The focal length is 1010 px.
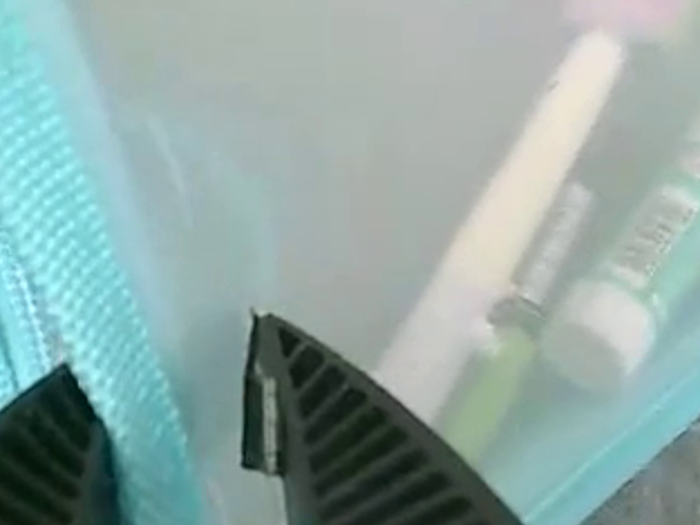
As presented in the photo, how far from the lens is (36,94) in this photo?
112 mm

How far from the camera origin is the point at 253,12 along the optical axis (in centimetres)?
17.1

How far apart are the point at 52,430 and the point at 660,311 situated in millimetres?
139

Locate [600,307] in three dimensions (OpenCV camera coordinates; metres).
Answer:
(0.049, 0.009, 0.204)

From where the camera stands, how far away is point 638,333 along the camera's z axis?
20.8 cm

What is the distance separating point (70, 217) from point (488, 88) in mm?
106

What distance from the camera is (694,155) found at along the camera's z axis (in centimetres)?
21.7

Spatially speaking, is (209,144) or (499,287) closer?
(209,144)

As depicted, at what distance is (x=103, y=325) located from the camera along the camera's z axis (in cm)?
11.7

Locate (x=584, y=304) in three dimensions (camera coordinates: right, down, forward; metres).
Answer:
(0.046, 0.008, 0.203)

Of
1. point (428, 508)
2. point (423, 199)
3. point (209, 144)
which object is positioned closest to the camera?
point (428, 508)

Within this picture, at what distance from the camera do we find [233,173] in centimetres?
16.8

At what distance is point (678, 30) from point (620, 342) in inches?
2.74

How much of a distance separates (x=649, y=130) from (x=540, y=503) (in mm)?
82

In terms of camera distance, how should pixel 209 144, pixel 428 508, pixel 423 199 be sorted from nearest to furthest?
pixel 428 508, pixel 209 144, pixel 423 199

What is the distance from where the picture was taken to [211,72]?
16.5cm

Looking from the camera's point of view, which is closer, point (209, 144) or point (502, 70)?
point (209, 144)

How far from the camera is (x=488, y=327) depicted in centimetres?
19.7

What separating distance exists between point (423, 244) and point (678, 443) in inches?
3.44

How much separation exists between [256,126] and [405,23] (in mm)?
39

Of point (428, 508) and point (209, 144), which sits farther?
point (209, 144)

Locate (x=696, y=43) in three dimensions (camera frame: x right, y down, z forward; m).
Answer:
(0.075, -0.048, 0.222)

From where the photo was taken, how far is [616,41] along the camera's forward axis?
0.699 ft
